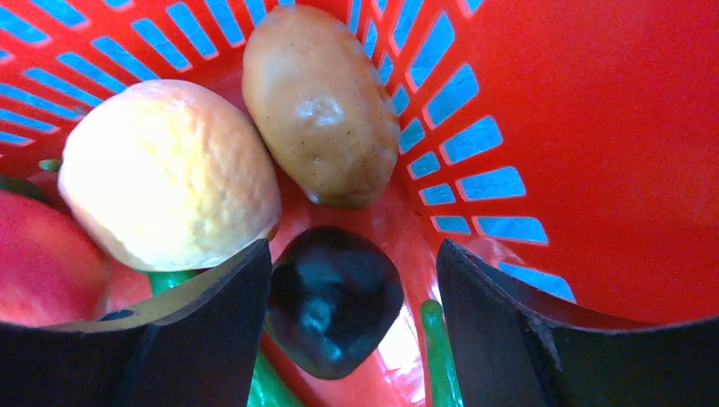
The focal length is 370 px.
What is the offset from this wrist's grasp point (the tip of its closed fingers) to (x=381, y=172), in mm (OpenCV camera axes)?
(11, -30, 2)

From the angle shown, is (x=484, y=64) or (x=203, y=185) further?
(x=203, y=185)

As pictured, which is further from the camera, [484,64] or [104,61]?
[104,61]

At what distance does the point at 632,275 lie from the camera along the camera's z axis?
0.077m

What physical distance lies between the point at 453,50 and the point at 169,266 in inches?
4.96

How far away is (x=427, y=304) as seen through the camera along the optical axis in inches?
6.84

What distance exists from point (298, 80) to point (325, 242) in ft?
0.208

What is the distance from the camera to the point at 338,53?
138mm

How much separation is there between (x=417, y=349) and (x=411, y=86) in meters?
0.140

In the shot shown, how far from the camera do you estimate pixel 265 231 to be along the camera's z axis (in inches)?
6.20

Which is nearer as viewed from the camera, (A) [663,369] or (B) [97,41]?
(A) [663,369]

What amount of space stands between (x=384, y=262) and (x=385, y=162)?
4.3 centimetres

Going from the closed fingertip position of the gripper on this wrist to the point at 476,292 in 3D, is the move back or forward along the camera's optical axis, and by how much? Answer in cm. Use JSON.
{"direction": "back", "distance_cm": 5.1}

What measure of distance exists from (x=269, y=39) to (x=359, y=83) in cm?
3.7

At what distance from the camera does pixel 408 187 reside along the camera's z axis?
0.191 meters

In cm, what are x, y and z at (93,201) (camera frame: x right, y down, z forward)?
(-9.1, -0.1, 12.6)

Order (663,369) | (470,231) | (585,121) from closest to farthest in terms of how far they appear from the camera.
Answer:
(663,369) → (585,121) → (470,231)

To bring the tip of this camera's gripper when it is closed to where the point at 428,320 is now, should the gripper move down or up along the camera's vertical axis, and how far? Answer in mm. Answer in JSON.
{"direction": "down", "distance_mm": 38}

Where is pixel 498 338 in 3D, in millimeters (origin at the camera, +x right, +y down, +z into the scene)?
(32, 31, 84)

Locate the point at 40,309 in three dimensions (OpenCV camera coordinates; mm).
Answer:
(-109, 36, 125)

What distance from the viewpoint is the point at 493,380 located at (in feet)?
0.289

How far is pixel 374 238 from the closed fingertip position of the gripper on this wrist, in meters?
0.049

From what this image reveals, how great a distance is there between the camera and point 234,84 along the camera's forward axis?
18.5 cm

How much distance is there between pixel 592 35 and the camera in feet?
0.200

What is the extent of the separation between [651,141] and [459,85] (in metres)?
0.053

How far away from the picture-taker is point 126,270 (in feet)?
0.608

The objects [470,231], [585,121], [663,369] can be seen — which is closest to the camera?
[663,369]
